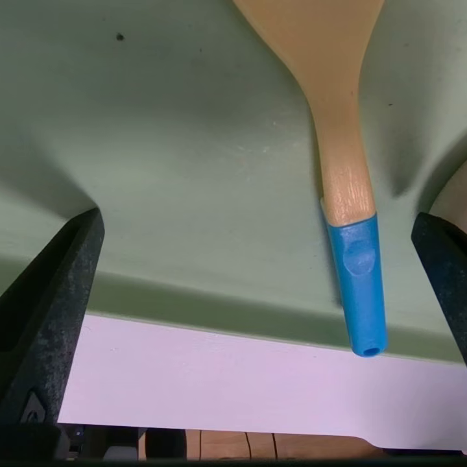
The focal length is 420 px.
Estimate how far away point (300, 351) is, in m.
0.193
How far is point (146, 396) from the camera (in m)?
0.212
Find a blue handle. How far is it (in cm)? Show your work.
Position in the image: (355, 240)
Opposite edges: (341, 291), (382, 284)
Size in pixels = √((382 - 341)² + (291 - 284)²) = 42 px
Real size ≈ 1.3 cm
Depth = focal length × real size / size in pixels = 420 × 1.3 / 42 = 13.0 cm
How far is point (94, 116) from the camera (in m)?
0.097
